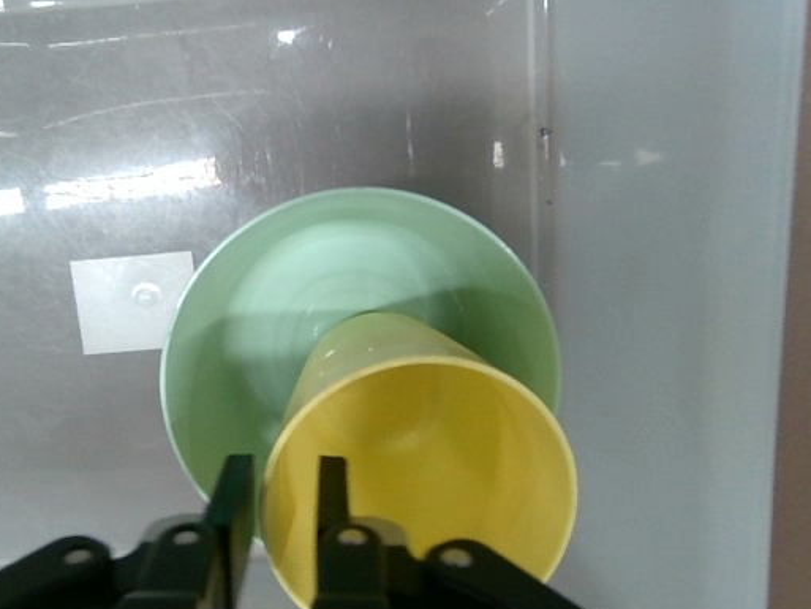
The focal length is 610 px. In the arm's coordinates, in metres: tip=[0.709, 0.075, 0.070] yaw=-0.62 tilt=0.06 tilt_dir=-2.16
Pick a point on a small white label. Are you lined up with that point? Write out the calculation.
Small white label: pixel (133, 301)
Going straight down, the gripper lands at: (284, 517)
Offset right in the picture ≈ -0.056 m
Offset up in the picture ≈ 0.048 m
Picture right, in the arm's axes = (cos(yaw), sin(yaw)) = (cos(-0.62), sin(-0.62)) = (0.814, -0.581)
Picture up, in the arm's axes = (-sin(yaw), cos(yaw)) = (0.581, 0.814)
Move = offset right * picture right + offset up * picture up = -0.056 * (0.814, -0.581) + 0.048 * (0.581, 0.814) = (-0.018, 0.072) m
New position = tip + move = (0.709, 0.075) + (-0.018, 0.072) = (0.691, 0.147) m
Distance to move = sqrt((-0.018)^2 + 0.072^2) = 0.074 m
Lined up (within 0.02 m)? 0.074 >= 0.02, so no
